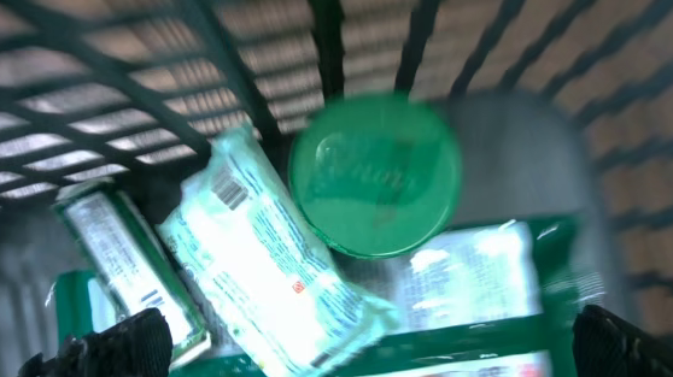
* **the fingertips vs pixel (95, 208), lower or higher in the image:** Lower
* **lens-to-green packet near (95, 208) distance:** 0.183 meters
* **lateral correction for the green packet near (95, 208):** Left
